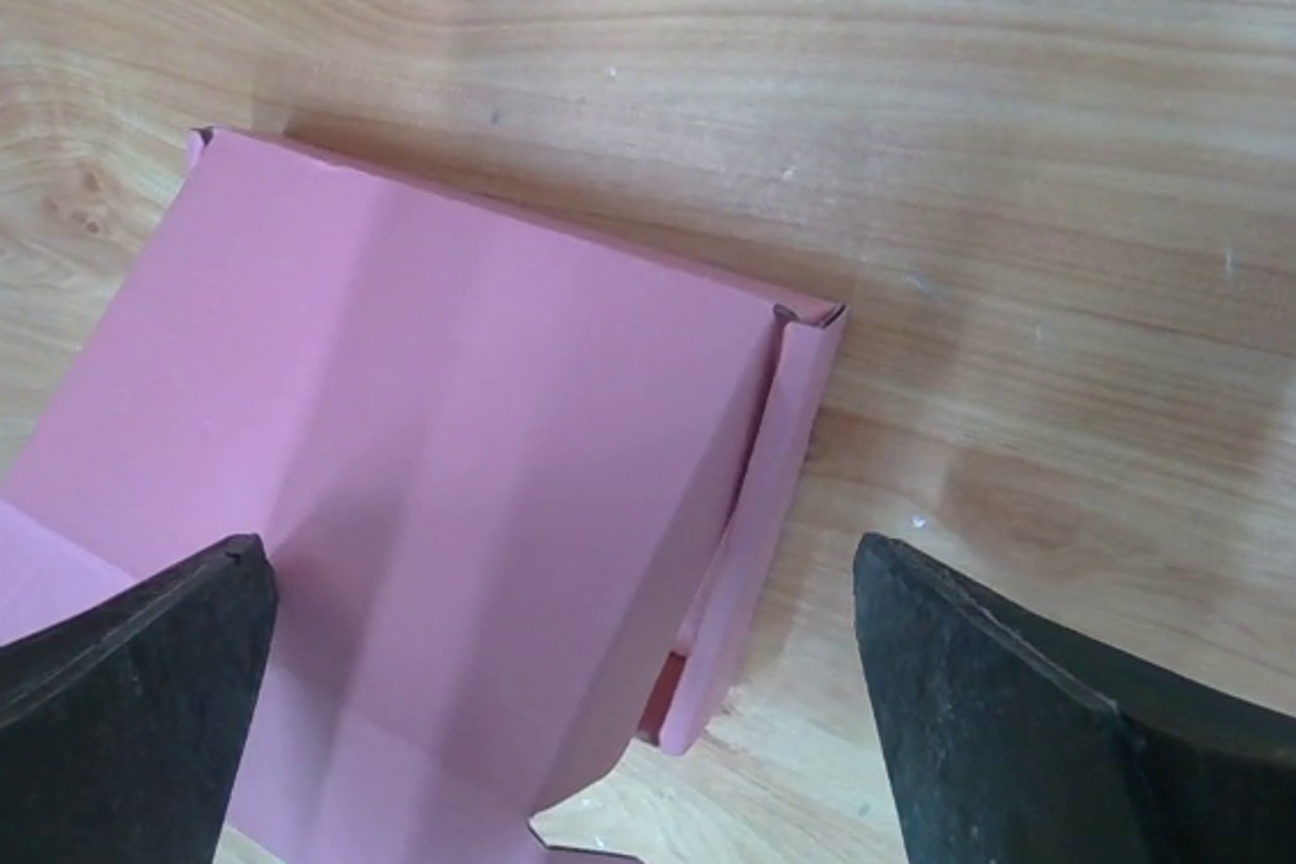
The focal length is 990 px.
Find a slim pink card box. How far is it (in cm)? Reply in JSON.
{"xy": [404, 381], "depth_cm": 15.9}
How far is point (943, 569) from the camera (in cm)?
12.4
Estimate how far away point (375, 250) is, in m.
0.168
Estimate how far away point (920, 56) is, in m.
0.149
